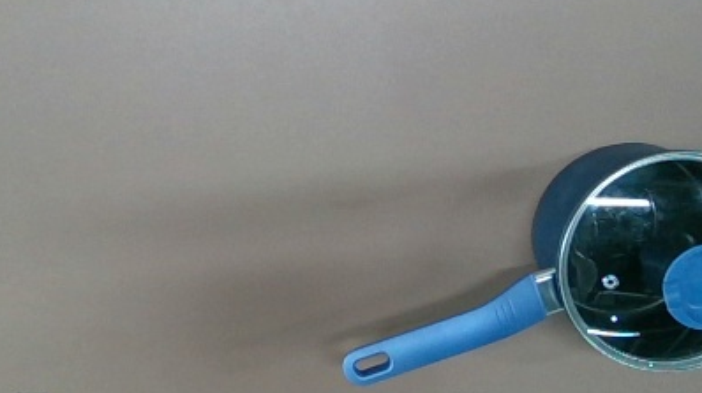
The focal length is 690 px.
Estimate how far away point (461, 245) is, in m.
0.592
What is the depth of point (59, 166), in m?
0.590
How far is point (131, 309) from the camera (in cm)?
60.9
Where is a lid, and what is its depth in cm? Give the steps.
Pixel: (672, 261)
Edges: (672, 152), (672, 369)
Span in pixels = 369 − 152 = 217 px
True span ≈ 16.9 cm
Distance from the camera = focal length × true span / span in pixels = 690 × 16.9 / 217 = 53.7 cm
